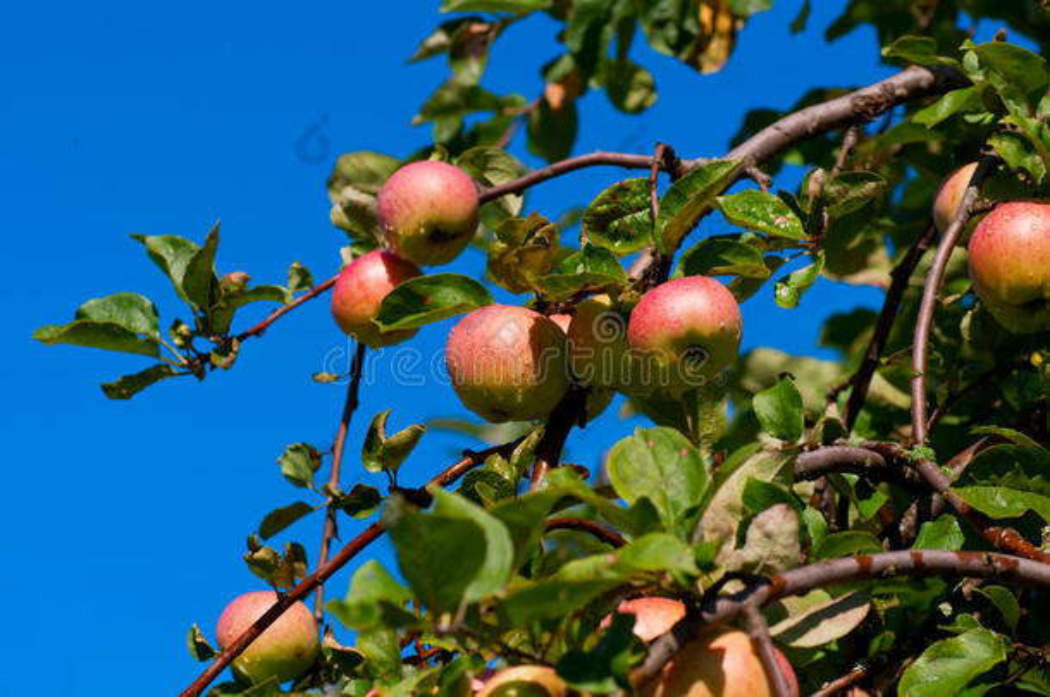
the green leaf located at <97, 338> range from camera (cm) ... 89.8
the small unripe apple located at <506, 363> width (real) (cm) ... 6.3
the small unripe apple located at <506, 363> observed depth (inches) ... 31.3
